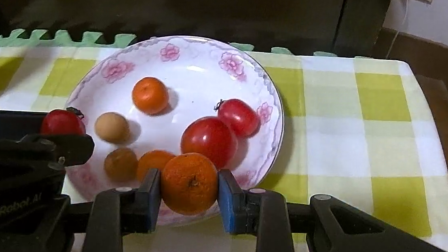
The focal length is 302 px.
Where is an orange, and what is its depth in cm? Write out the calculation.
Location: (190, 182)
Endpoints: (189, 153), (189, 215)
Size in pixels = 215 − 153 = 62 px
Real size ≈ 3.1 cm
Distance = focal length × real size / size in pixels = 302 × 3.1 / 62 = 15.1 cm
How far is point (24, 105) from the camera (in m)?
0.300
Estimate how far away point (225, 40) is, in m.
0.328
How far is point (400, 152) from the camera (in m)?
0.217
